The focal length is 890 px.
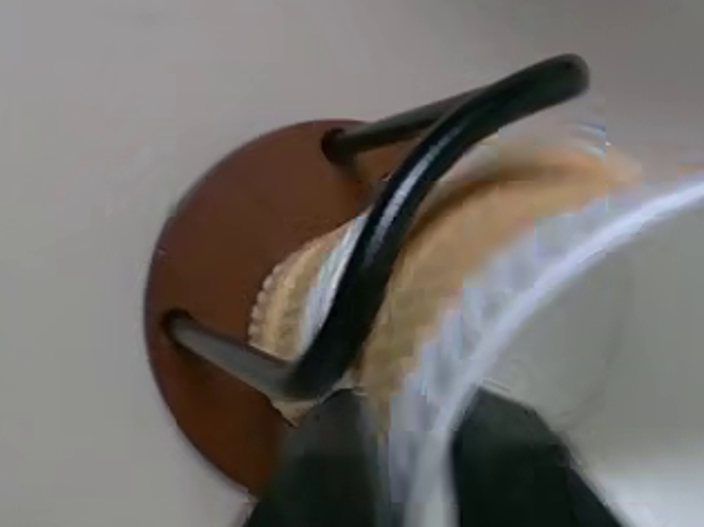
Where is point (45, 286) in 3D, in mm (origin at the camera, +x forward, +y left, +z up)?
(219, 77, -6)

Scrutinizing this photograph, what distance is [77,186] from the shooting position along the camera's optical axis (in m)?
0.22

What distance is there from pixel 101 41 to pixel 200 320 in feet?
0.24

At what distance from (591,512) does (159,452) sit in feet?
0.57

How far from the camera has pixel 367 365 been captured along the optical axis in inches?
4.32

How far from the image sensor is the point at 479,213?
0.12m

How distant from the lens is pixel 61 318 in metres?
0.22

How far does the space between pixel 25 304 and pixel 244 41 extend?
8.9 cm

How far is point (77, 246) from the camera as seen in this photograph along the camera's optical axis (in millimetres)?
221

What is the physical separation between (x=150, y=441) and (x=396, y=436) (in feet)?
0.52

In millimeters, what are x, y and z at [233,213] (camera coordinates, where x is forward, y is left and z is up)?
(229, 31, 13)

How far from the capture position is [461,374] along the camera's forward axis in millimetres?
82

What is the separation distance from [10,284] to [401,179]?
0.451 ft

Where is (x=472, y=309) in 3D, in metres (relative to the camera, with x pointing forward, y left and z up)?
(0.087, -0.012, -0.005)

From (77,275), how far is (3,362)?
28mm

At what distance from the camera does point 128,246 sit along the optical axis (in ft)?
0.74

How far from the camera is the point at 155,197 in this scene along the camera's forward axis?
22.8cm

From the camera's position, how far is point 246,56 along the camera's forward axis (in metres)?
0.24

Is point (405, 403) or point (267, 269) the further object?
point (267, 269)
